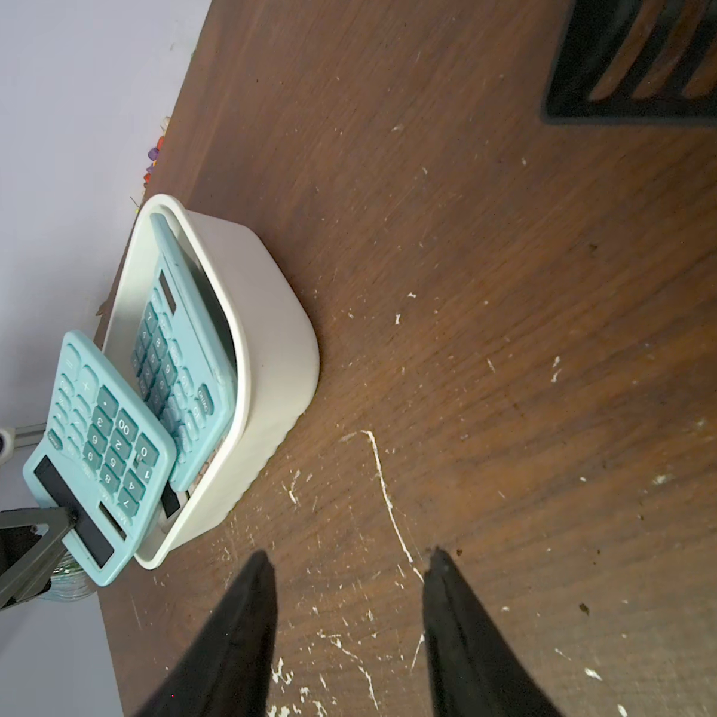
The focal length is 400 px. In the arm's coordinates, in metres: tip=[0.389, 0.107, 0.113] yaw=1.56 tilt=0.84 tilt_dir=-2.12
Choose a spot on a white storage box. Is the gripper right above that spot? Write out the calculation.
White storage box: at (272, 346)
Where the gripper would land: (519, 463)
Gap right in the picture ≈ -0.110 m
Gap up in the picture ≈ 0.043 m
Picture right, in the arm's axes = (cos(yaw), sin(yaw)) = (cos(1.56), sin(1.56)) = (0.011, 1.000)
Picture up, in the arm's axes = (-sin(yaw), cos(yaw)) = (-1.000, 0.011)
Move = gap right * picture right + gap up * picture up = -0.110 * (0.011, 1.000) + 0.043 * (-1.000, 0.011) = (-0.044, -0.110) m
Target = tip + move = (0.389, 0.107) + (-0.044, -0.110) = (0.345, -0.003) m
Distance to move = sqrt((-0.044)^2 + (-0.110)^2) = 0.118 m
Lined up (within 0.02 m)? 0.118 >= 0.02, so no
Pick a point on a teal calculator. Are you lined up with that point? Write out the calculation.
Teal calculator: at (103, 435)
Where the gripper would land: (519, 463)
Gap right in the picture ≈ -0.229 m
Gap up in the picture ≈ -0.015 m, after correcting for the viewing angle (in raw pixels, the point is above the landing spot)
Picture right, in the arm's axes = (cos(yaw), sin(yaw)) = (cos(1.56), sin(1.56)) = (0.011, 1.000)
Picture up, in the arm's axes = (-sin(yaw), cos(yaw)) = (-1.000, 0.011)
Move = gap right * picture right + gap up * picture up = -0.229 * (0.011, 1.000) + (-0.015) * (-1.000, 0.011) = (0.012, -0.229) m
Target = tip + move = (0.389, 0.107) + (0.012, -0.229) = (0.401, -0.122) m
Distance to move = sqrt(0.012^2 + (-0.229)^2) = 0.229 m
Lined up (within 0.02 m)? 0.229 >= 0.02, so no
